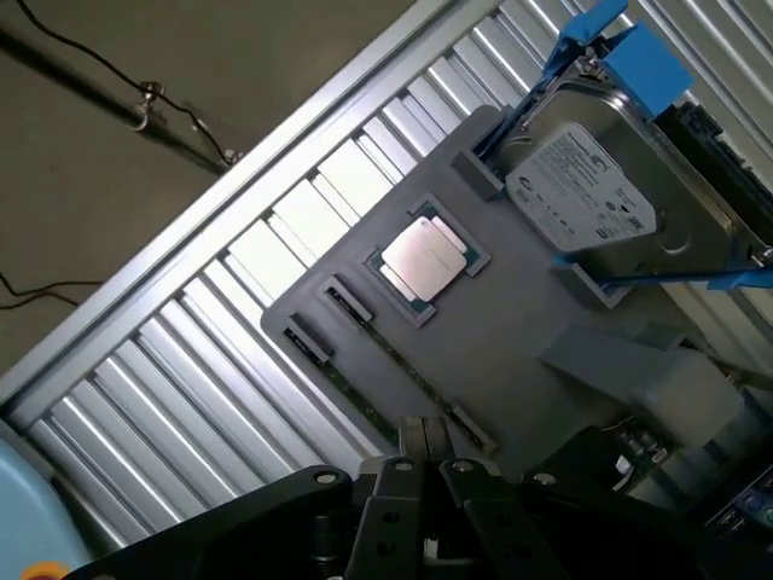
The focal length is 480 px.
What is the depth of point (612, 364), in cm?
22.0
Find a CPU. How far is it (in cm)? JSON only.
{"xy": [423, 257], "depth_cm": 29.2}
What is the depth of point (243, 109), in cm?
110.1
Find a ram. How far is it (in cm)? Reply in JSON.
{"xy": [405, 364], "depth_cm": 30.6}
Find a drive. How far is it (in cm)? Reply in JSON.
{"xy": [592, 192], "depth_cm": 21.4}
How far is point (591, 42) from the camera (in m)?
0.156
